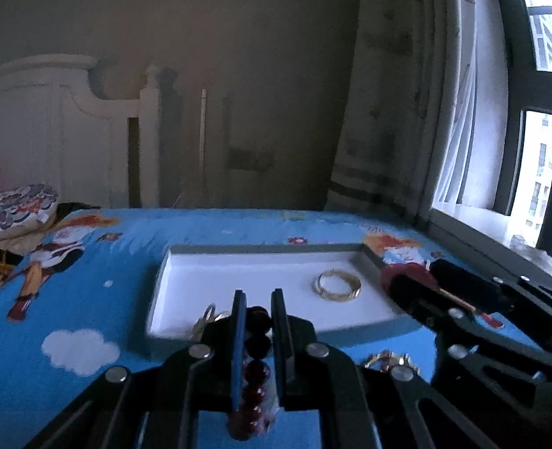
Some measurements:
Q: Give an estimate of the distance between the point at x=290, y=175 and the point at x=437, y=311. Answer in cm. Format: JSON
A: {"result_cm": 101.8}
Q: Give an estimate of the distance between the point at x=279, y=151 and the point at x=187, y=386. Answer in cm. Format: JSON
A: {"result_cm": 106.0}
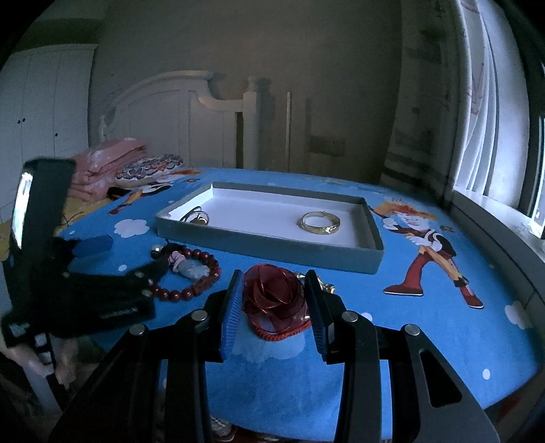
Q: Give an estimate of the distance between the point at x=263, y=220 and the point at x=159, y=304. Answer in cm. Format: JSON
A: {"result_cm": 20.0}
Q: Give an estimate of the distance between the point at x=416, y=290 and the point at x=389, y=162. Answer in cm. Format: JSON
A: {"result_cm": 67.2}
